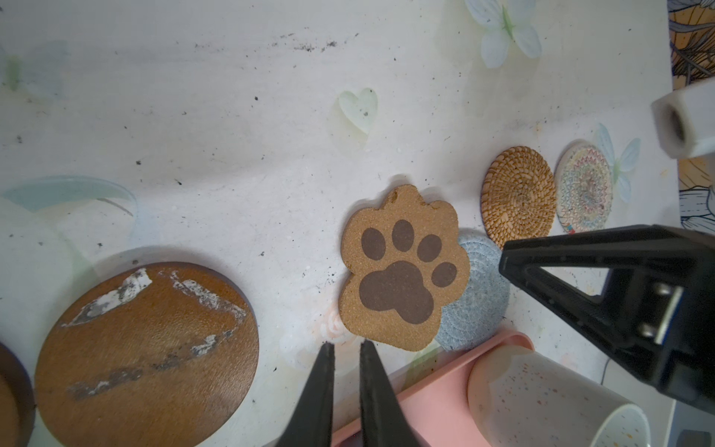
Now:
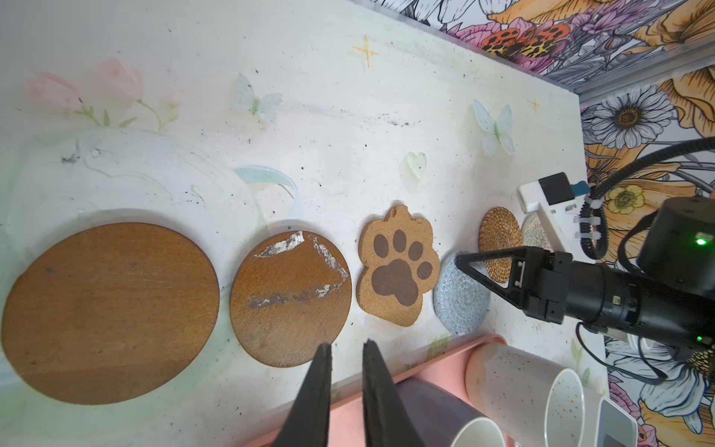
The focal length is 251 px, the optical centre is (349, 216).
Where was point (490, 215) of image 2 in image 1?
[499, 164]
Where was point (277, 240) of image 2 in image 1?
[100, 293]
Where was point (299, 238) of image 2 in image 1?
[143, 280]
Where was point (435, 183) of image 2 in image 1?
[396, 133]
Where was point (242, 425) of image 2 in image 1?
out of view
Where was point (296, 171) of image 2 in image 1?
[128, 171]
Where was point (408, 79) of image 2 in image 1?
out of view
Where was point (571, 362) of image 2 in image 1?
hidden
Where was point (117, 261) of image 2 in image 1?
out of view
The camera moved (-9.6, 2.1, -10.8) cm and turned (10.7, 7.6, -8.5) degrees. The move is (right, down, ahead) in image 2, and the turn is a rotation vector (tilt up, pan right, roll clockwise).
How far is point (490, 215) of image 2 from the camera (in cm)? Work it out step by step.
Match in image 1: (499, 164)
Lens distortion: small
With the camera's turn undone = (499, 164) rotated by (-10.7, -7.6, 8.5) degrees = (458, 232)
Shift in x = 458 - 490 = -32 px
Pixels from centre = 458 - 349 = 109 px
Depth = (focal length * move right - pixels from centre * move ahead) / shift = (251 * (-9.6) - 109 * (-10.8)) / (-32) = (-2409.6 - (-1177.2)) / (-32) = -1232.4 / (-32) = 38.5 cm
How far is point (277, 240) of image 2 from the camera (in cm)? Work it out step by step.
Match in image 1: (100, 293)
Lens distortion: small
With the camera's turn undone = (100, 293) rotated by (-10.7, -7.6, 8.5) degrees = (-15, 315)
Shift in x = -15 - 277 = -292 px
Pixels from centre = -15 - 349 = -364 px
Depth = (focal length * move right - pixels from centre * move ahead) / shift = (251 * (-9.6) - (-364) * (-10.8)) / (-292) = (-2409.6 - 3931.2) / (-292) = -6340.8 / (-292) = 21.7 cm
